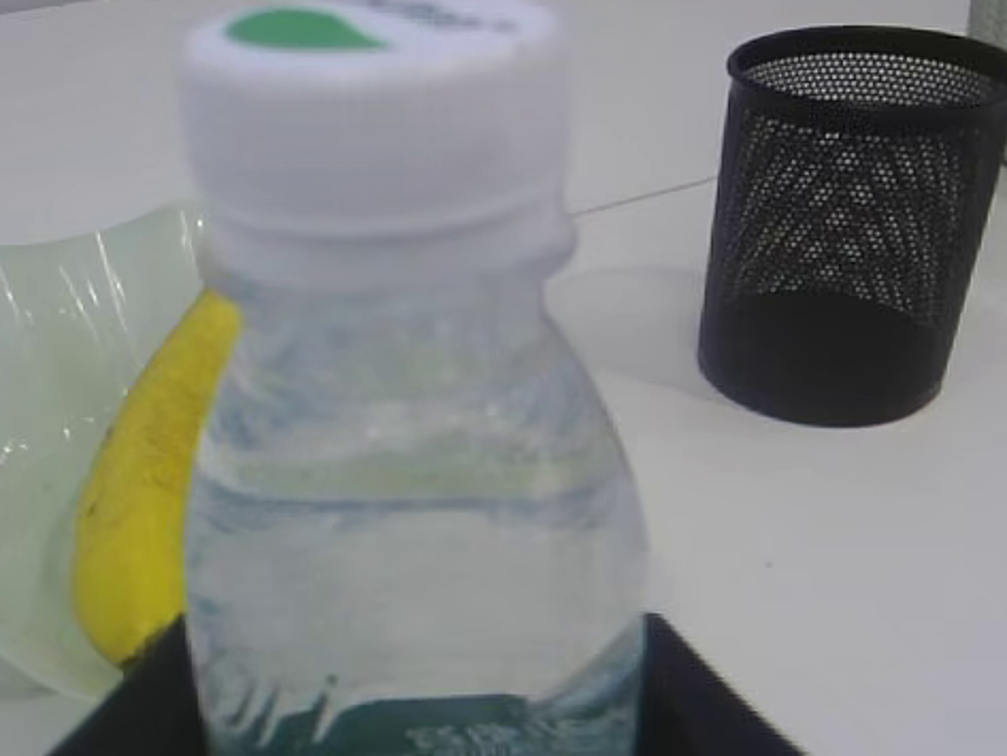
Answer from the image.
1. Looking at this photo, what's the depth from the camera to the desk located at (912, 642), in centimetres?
About 26.4 centimetres
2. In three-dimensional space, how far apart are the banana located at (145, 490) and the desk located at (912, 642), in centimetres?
About 19.2 centimetres
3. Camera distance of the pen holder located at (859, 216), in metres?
About 0.299 metres
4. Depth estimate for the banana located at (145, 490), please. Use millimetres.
About 240 millimetres
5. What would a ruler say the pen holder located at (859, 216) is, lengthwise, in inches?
About 5.1 inches
